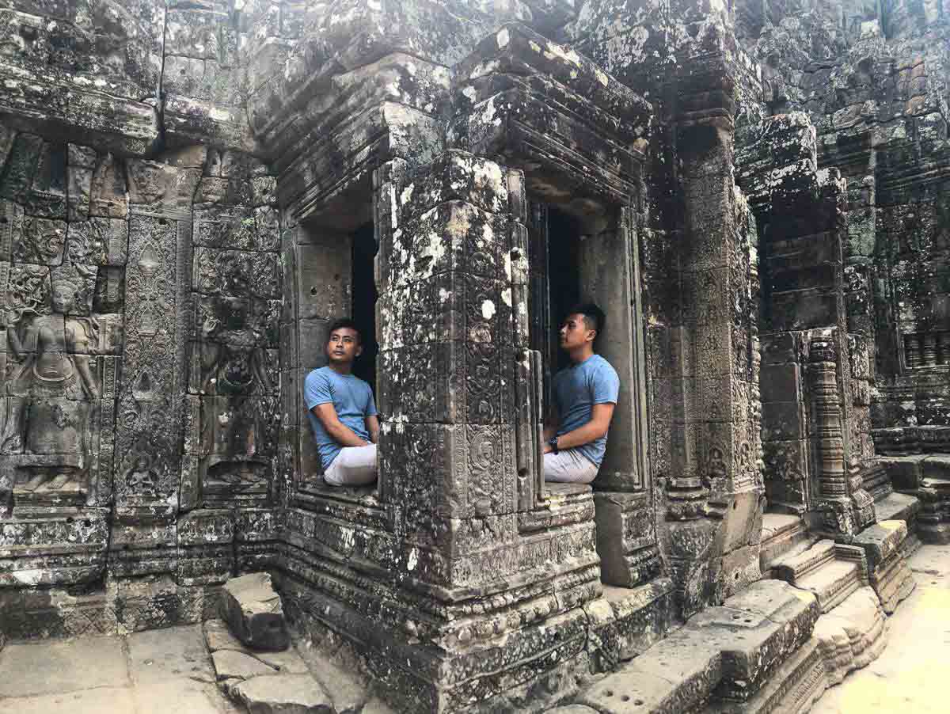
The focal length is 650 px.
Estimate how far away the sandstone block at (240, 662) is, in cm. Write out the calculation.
Edge pixels: (214, 670), (277, 670)
True span ≈ 33.0 cm
Span in pixels = 277 − 214 = 63 px
Depth = focal length × true span / span in pixels = 650 × 33.0 / 63 = 340.5 cm
